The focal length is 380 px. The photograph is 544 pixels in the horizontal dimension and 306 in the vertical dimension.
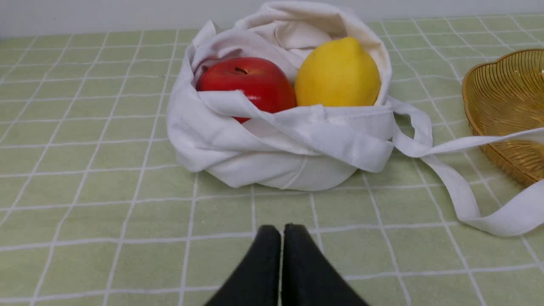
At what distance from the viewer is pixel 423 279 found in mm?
249

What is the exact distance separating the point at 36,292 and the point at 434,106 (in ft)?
1.23

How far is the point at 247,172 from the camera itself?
0.28 metres

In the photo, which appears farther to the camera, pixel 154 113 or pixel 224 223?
pixel 154 113

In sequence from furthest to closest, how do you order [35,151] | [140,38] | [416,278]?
1. [140,38]
2. [35,151]
3. [416,278]

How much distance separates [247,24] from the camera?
351 millimetres

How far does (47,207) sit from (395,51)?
0.41 m

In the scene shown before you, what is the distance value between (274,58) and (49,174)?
21.2 cm

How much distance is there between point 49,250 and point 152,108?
0.17m

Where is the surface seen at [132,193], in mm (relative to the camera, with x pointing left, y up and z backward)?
(111, -28, -301)

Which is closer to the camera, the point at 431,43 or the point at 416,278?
the point at 416,278

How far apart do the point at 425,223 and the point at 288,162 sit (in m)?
0.11

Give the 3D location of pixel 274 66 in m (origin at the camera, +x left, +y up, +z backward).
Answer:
(-0.001, 0.074, -0.313)

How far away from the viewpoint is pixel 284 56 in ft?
1.14

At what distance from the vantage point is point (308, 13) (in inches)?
13.04

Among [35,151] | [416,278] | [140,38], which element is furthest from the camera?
[140,38]

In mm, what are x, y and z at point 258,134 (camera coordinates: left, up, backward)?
(11, 16, -260)

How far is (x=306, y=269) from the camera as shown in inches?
3.45

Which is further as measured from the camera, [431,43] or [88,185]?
[431,43]

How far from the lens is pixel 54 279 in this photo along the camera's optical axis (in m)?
0.25

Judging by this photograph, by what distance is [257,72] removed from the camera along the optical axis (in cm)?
29.4

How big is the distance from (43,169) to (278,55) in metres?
0.22

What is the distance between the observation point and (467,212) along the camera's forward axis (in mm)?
284
